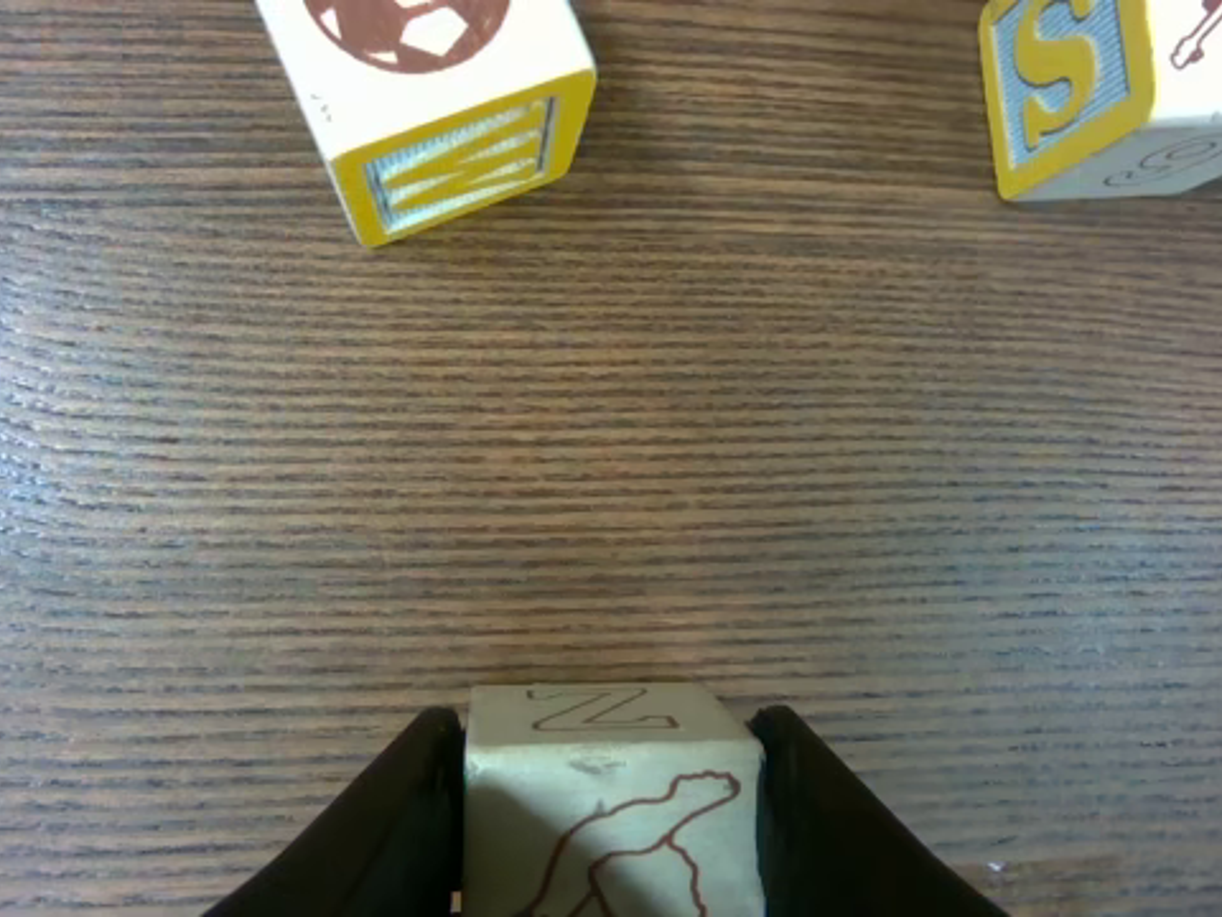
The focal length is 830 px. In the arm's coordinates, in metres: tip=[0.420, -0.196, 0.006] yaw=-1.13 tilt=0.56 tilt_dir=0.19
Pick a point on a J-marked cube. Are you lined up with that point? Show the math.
J-marked cube: at (607, 765)
Going straight down, the gripper lands at: (604, 752)
Gap right in the image ≈ -0.001 m
Gap up in the image ≈ 0.002 m
Image right, in the arm's axes = (cos(yaw), sin(yaw)) = (cos(-1.13), sin(-1.13)) = (0.427, -0.904)
Image up, in the arm's axes = (-sin(yaw), cos(yaw)) = (0.904, 0.427)
Move = gap right · image right + gap up · image up = -0.001 · (0.427, -0.904) + 0.002 · (0.904, 0.427) = (0.001, 0.002) m
New position = tip + move = (0.420, -0.196) + (0.001, 0.002) = (0.421, -0.194) m
Distance to move = √(0.001² + 0.002²) = 0.002 m
Lined up (within 0.02 m)? 0.002 < 0.02, so yes
